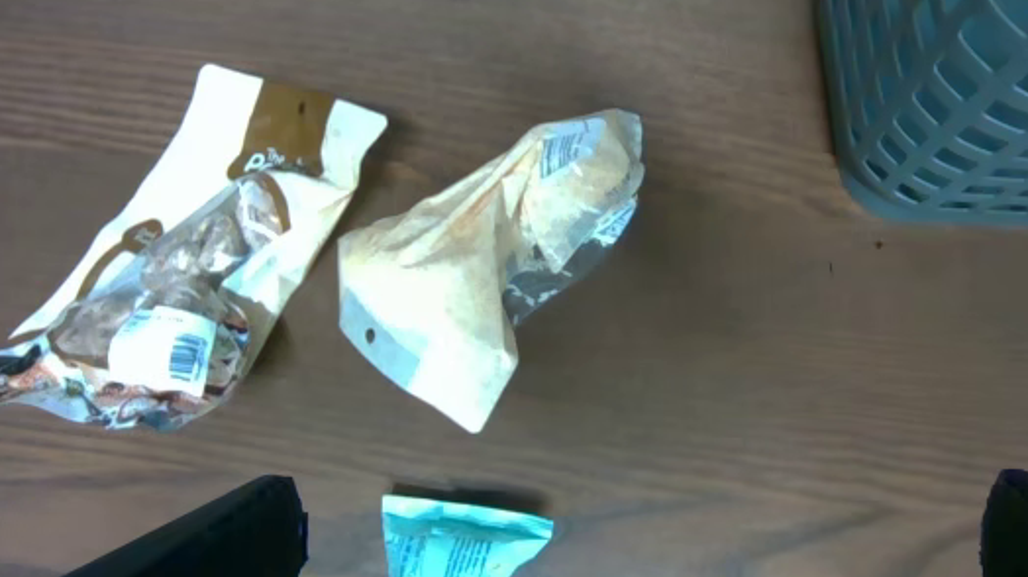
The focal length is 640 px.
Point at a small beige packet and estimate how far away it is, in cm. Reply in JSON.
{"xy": [450, 269], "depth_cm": 31.5}
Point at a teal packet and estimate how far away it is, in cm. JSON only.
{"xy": [458, 544], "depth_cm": 29.2}
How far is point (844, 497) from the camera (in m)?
0.356
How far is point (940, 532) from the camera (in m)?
0.354
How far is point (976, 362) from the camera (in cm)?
38.9
